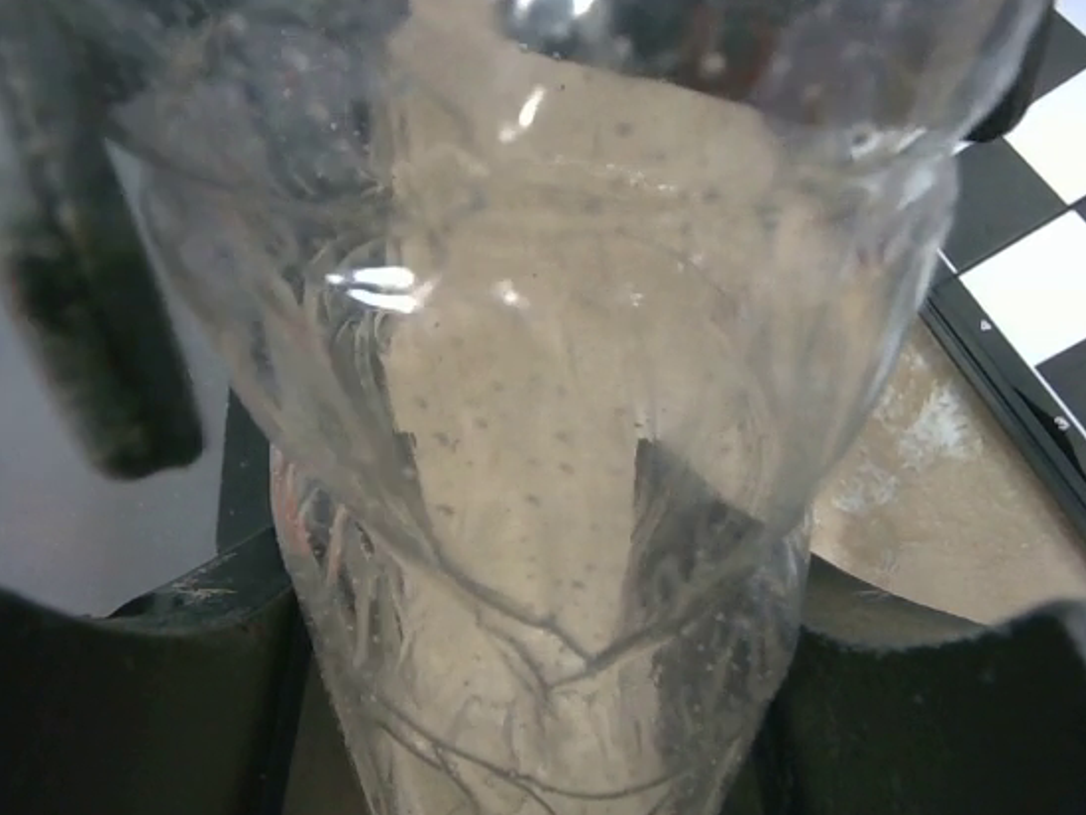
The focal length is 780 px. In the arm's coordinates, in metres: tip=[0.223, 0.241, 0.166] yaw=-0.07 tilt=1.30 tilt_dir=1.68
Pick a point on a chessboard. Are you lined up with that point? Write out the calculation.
Chessboard: pixel (1049, 248)
Going straight down, the gripper lands at: (748, 546)
Gap right in the picture ≈ 0.102 m
Gap up in the picture ≈ 0.078 m
Picture right, in the arm's axes = (cos(yaw), sin(yaw)) = (cos(-0.07), sin(-0.07)) = (0.998, -0.070)
Picture up, in the arm's axes = (-sin(yaw), cos(yaw)) = (0.070, 0.998)
Move = gap right × picture right + gap up × picture up = 0.102 × (0.998, -0.070) + 0.078 × (0.070, 0.998) = (0.107, 0.071) m
Goal = tip + move = (0.223, 0.241) + (0.107, 0.071) = (0.330, 0.312) m
Length of the move = √(0.107² + 0.071²) = 0.128 m
Lined up (within 0.02 m)? 0.128 ≥ 0.02, so no
